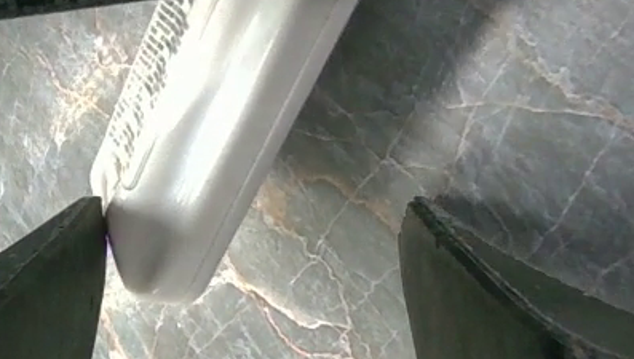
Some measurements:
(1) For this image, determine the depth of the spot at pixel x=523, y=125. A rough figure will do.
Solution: 0.14 m
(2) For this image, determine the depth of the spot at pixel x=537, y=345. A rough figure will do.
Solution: 0.08 m
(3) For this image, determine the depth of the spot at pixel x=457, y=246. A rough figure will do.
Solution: 0.11 m
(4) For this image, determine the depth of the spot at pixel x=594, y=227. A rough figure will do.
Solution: 0.14 m
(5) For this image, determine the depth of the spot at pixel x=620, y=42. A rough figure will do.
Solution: 0.13 m
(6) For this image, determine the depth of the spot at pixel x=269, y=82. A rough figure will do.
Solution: 0.12 m
